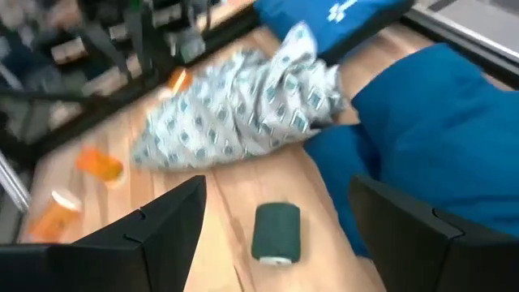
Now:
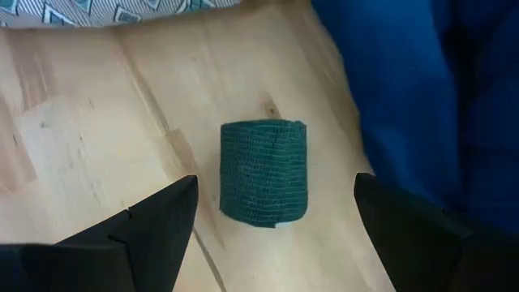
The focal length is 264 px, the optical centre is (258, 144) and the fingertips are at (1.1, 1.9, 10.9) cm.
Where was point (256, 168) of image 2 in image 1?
[269, 225]
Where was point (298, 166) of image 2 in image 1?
[291, 224]
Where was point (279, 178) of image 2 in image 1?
[280, 230]
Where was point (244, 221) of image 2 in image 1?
[261, 257]
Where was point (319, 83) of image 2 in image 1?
[314, 190]
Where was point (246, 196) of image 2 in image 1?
[262, 241]
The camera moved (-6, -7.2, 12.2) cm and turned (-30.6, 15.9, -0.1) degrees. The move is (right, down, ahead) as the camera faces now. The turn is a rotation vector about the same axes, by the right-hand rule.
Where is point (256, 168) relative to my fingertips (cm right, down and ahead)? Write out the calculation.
Match in image 1: (269, 225)
Lens distortion: small
Corrected for the turn = (269, 225) rotated by (30.6, -15.9, 0.1) degrees = (193, 80)
Parallax in y = 80 - 168 = -88 px
Pixels from centre = 80 - 144 = -64 px
Depth = (focal length * move down - pixels from centre * move ahead) / parallax = (264 * (-7.2) - (-64) * 12.2) / (-88) = (-1900.8 - (-780.8)) / (-88) = -1120 / (-88) = 12.7 cm
Right of the camera = (x - centre x) * depth / focal length = (256 - 258) * 12.7 / 264 = -0.1 cm
Down from the camera = (y - centre y) * depth / focal length = (168 - 144) * 12.7 / 264 = 1.2 cm
Offset = (right, down, depth) - fingertips = (-0.1, 1.2, 12.7) - (1.1, 1.9, 10.9) = (-1.2, -0.7, 1.8) cm
Between the fingers? no
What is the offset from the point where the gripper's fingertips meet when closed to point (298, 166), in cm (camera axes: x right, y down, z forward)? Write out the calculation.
Match in image 1: (291, 224)
Lens distortion: small
Corrected for the turn = (291, 224) rotated by (30.6, -15.9, 0.1) degrees = (215, 79)
Parallax in y = 79 - 166 = -87 px
Pixels from centre = 79 - 144 = -65 px
Depth = (focal length * move down - pixels from centre * move ahead) / parallax = (264 * (-7.2) - (-65) * 12.2) / (-87) = (-1900.8 - (-793)) / (-87) = -1107.8 / (-87) = 12.7 cm
Right of the camera = (x - centre x) * depth / focal length = (298 - 258) * 12.7 / 264 = 1.9 cm
Down from the camera = (y - centre y) * depth / focal length = (166 - 144) * 12.7 / 264 = 1.1 cm
Offset = (right, down, depth) - fingertips = (1.9, 1.1, 12.7) - (1.1, 1.9, 10.9) = (0.8, -0.8, 1.8) cm
Between the fingers? no
